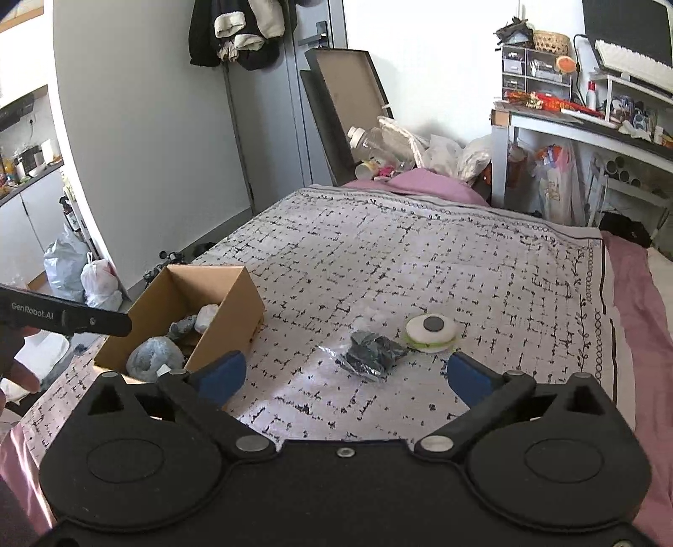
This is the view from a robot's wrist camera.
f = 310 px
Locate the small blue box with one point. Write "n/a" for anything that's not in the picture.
n/a
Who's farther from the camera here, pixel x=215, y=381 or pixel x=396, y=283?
Probably pixel x=396, y=283.
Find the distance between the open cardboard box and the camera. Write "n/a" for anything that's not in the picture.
Close to 37.6 centimetres.
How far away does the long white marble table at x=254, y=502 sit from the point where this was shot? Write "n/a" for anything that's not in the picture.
n/a
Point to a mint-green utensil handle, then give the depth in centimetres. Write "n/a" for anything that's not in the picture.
n/a
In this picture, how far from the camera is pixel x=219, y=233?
Roughly 169.8 centimetres.
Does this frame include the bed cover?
yes
